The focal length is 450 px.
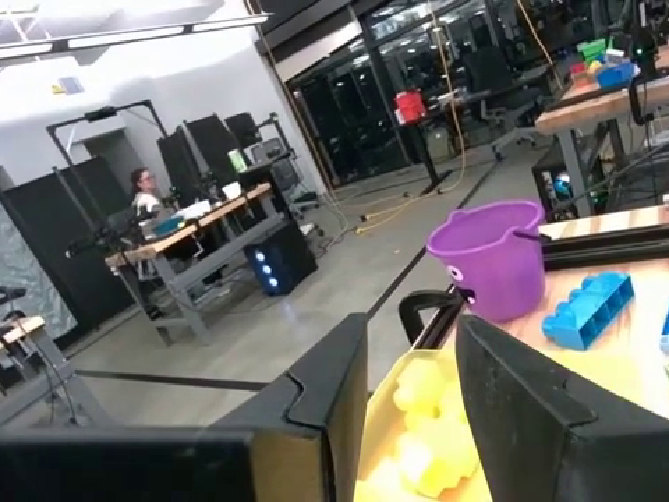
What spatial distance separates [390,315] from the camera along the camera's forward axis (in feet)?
8.93

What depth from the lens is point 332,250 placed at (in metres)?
4.58

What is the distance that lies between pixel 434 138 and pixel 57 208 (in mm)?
4391

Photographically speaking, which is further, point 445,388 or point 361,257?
point 361,257

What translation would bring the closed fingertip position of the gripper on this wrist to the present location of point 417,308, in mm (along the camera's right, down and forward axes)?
(117, 75, 626)

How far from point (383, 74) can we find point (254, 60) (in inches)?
66.80

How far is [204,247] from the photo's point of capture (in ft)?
12.39

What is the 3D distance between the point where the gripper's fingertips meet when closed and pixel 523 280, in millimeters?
544

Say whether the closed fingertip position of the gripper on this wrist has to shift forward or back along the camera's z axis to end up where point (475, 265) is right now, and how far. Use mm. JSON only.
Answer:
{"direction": "forward", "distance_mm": 482}

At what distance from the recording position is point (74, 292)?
215.84 inches

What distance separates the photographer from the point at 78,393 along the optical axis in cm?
278.0

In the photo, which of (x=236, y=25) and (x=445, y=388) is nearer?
(x=445, y=388)

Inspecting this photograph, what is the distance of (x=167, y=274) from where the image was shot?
351.6cm

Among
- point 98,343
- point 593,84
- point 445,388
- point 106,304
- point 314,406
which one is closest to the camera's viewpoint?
point 314,406

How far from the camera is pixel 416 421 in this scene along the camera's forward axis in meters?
0.48

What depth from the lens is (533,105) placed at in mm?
4610

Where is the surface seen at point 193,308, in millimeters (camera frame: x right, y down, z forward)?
(-1089, 451, 3610)

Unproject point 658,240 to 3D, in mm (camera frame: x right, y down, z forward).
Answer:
(471, -15, 612)

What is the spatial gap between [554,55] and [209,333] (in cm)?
414.3

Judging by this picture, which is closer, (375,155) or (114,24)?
(114,24)

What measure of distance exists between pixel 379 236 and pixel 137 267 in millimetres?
2093

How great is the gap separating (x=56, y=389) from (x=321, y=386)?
10.350 ft

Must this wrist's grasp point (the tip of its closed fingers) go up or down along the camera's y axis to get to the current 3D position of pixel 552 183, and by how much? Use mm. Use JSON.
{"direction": "up", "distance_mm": 385}

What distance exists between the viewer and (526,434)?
0.218 ft

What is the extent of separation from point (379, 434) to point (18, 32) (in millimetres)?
5279

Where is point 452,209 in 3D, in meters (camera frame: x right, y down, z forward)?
(1.090, -0.378, 4.092)

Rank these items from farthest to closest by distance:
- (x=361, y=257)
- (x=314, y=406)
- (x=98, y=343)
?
(x=98, y=343), (x=361, y=257), (x=314, y=406)
